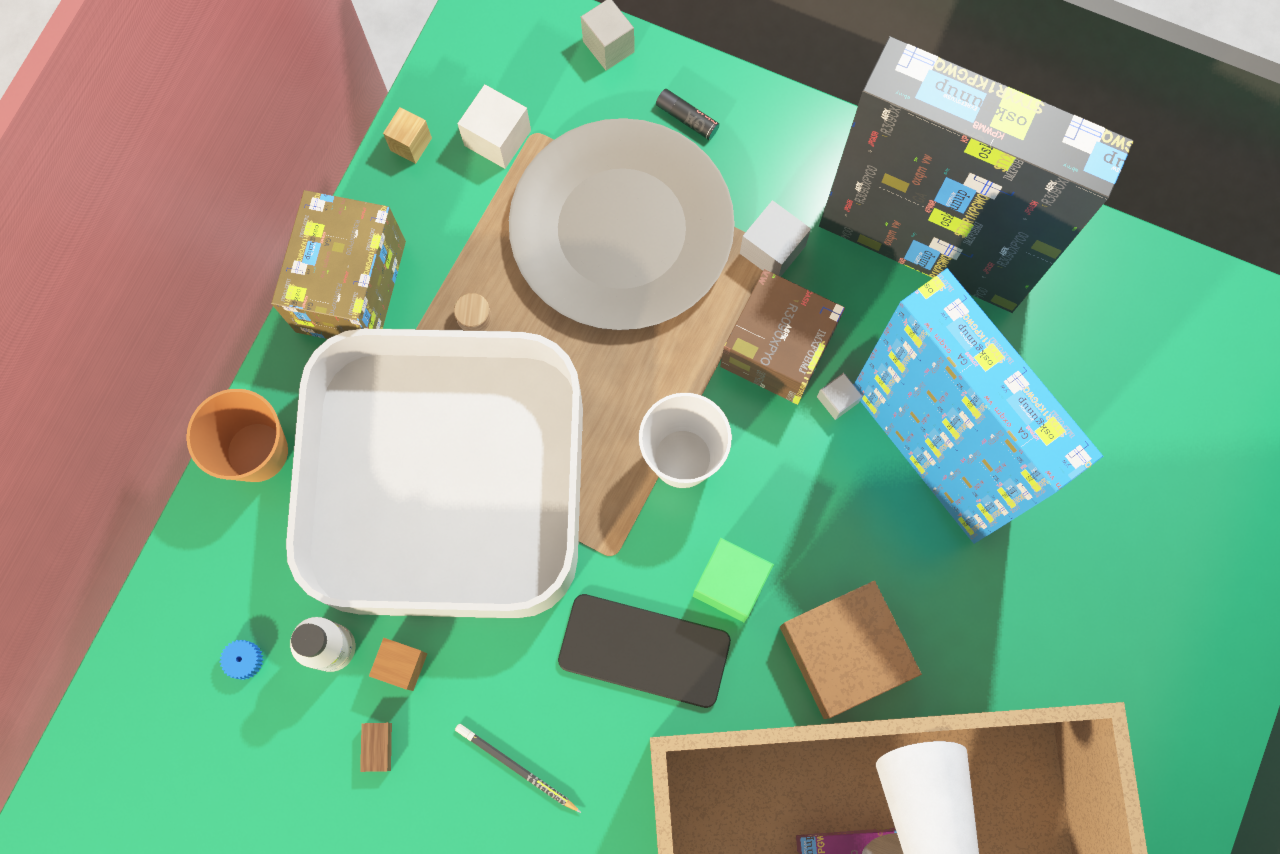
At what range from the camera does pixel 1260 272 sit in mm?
1390

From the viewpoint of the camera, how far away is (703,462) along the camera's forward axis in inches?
52.74

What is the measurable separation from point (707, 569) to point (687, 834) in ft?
0.822

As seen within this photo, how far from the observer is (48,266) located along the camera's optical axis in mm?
1358

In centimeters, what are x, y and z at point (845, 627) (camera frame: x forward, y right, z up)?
(126.1, 19.4, -19.0)

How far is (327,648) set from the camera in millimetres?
1227

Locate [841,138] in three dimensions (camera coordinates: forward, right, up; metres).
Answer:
(1.428, 0.216, 0.309)

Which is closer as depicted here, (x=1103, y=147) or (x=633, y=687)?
(x=1103, y=147)

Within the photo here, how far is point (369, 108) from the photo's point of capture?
1.972 metres

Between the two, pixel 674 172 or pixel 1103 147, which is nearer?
pixel 1103 147

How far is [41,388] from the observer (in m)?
1.440

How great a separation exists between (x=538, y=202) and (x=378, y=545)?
1.285 feet

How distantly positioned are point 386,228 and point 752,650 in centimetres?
55.0

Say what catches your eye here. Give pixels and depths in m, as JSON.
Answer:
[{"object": "bin", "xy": [437, 474], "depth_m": 1.340}]

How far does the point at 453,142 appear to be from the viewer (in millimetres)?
1430

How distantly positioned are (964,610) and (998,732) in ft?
0.392

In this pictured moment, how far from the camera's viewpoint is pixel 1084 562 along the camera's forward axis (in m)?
1.320

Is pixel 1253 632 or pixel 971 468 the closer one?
pixel 971 468
